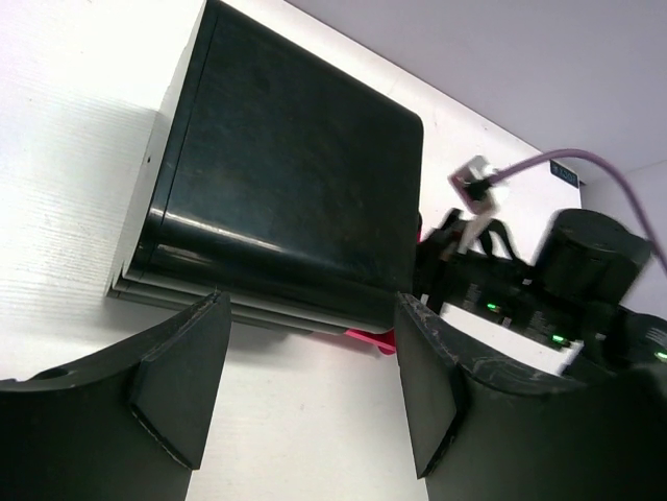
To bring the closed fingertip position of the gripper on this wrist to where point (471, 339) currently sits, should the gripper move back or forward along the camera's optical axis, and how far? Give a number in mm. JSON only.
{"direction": "back", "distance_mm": 51}

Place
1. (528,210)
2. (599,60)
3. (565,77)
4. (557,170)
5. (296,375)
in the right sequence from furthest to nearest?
(557,170) > (528,210) > (565,77) > (599,60) > (296,375)

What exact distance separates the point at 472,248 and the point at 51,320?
1.207 feet

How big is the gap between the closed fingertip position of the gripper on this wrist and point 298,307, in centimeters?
13.0

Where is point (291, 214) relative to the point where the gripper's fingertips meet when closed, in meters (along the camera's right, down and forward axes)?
(-0.016, -0.042, 0.109)

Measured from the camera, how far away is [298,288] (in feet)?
0.871

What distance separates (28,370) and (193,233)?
0.211 m

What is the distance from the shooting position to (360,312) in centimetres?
29.0

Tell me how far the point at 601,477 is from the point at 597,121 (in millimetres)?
838

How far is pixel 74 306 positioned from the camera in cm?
34.2

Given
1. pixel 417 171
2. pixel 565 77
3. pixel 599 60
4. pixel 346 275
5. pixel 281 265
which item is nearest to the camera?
pixel 281 265

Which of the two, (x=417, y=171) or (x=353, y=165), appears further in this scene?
(x=417, y=171)

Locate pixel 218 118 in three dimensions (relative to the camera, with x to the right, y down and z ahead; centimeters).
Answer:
(-6.4, -8.1, 24.3)

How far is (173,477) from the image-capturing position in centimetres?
9.6

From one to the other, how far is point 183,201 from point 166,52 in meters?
0.288

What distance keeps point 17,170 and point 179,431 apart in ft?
1.128

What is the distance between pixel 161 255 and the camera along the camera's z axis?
0.731 feet

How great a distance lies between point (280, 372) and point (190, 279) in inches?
8.80

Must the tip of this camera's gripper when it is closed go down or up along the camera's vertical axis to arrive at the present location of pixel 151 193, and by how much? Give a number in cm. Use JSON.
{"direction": "up", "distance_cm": 4.9}

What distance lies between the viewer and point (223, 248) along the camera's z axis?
23.4 cm

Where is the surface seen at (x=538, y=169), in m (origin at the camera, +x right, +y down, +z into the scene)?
(0.416, -0.166, 0.795)

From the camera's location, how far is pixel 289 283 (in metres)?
0.261

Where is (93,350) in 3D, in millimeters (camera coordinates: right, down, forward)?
(-196, 81, 342)

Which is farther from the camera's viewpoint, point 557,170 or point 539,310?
point 557,170

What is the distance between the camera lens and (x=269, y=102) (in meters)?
0.264

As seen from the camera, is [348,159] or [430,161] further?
[430,161]

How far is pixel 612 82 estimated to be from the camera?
61.6 centimetres
